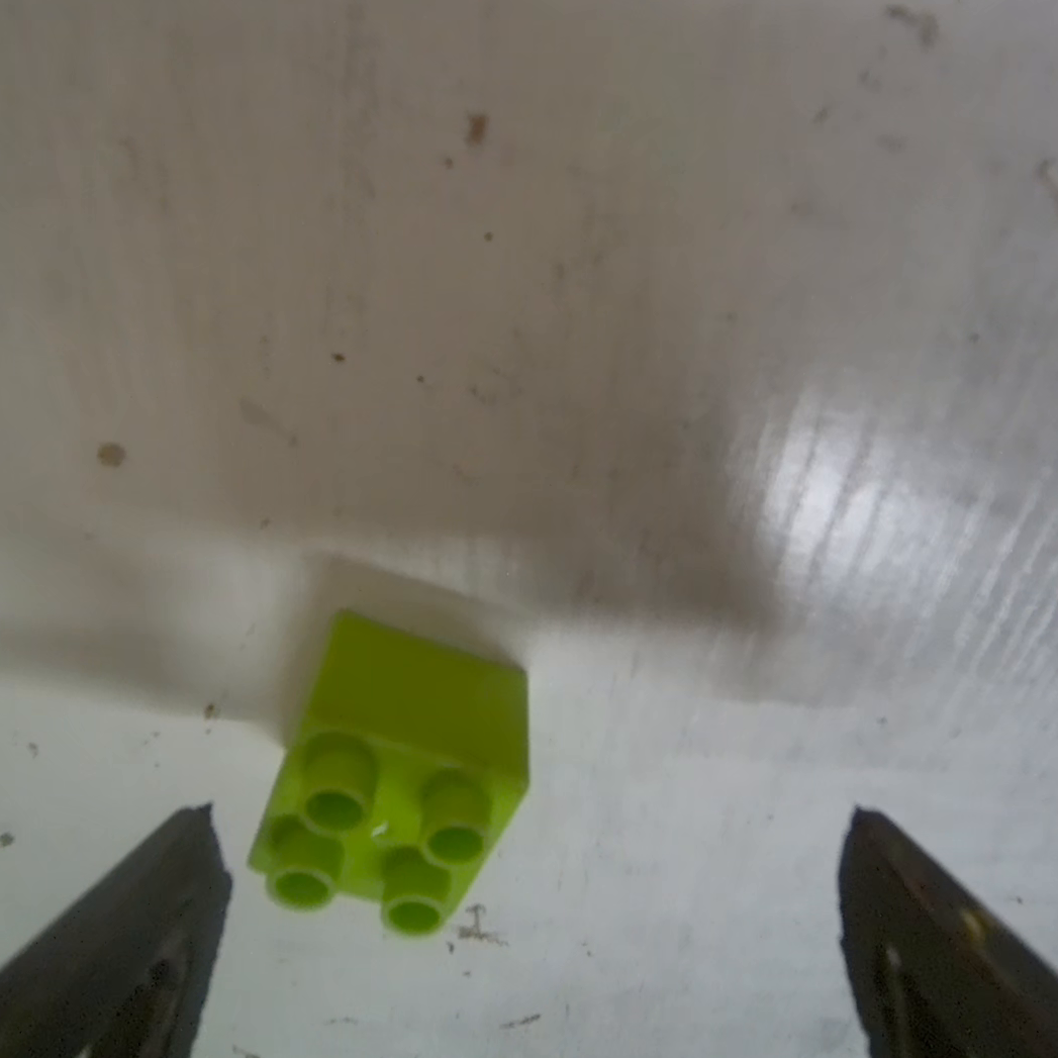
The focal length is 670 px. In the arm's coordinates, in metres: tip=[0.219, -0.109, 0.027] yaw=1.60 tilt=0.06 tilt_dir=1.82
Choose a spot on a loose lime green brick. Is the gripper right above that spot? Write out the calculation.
Loose lime green brick: pixel (402, 792)
Where the gripper would land: (522, 734)
Gap right in the image ≈ -0.017 m
Gap up in the image ≈ 0.011 m, after correcting for the viewing angle (in raw pixels, the point is below the landing spot)
Image right, in the arm's axes = (cos(yaw), sin(yaw)) = (cos(1.60), sin(1.60)) = (-0.029, 1.000)
Image up, in the arm's axes = (-sin(yaw), cos(yaw)) = (-1.000, -0.029)
Move = gap right × image right + gap up × image up = -0.017 × (-0.029, 1.000) + 0.011 × (-1.000, -0.029) = (-0.011, -0.017) m
Target = tip + move = (0.219, -0.109) + (-0.011, -0.017) = (0.208, -0.126) m
Length of the move = √((-0.011)² + (-0.017)²) = 0.02025 m
Lined up (within 0.02 m)? 0.02025 ≥ 0.02, so no
